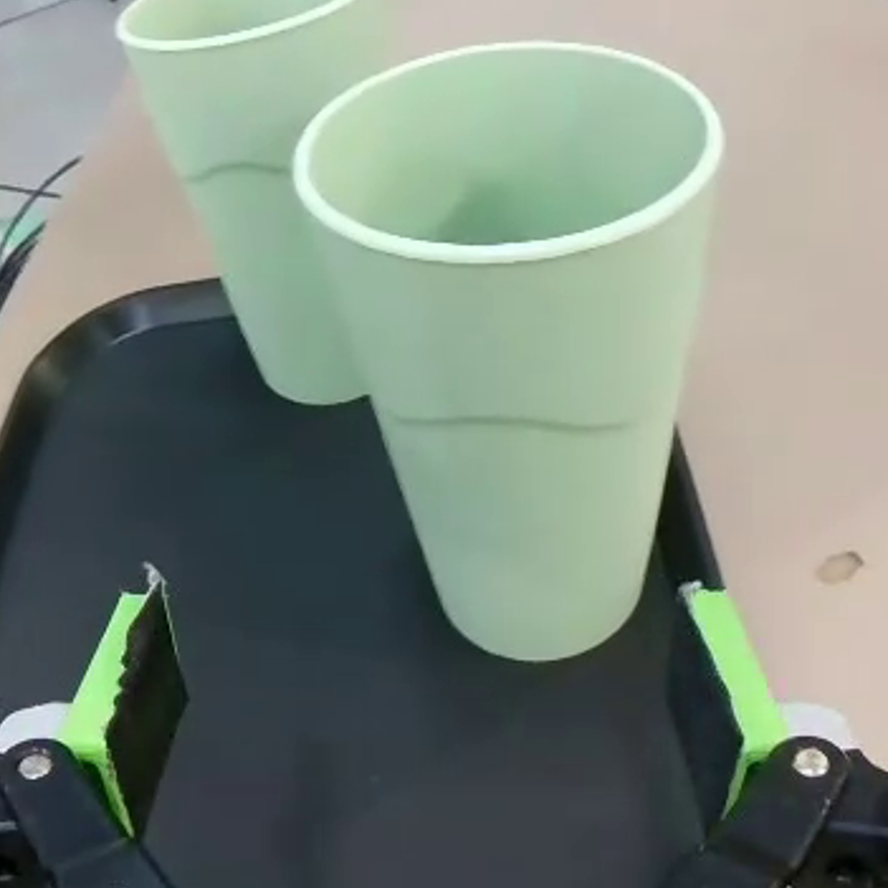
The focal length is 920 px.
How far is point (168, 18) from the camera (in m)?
0.295
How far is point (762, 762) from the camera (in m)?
0.089
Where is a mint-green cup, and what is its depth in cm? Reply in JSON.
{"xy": [507, 201], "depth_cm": 23.2}
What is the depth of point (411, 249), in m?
0.154
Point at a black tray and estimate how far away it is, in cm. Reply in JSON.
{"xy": [360, 762], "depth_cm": 24.4}
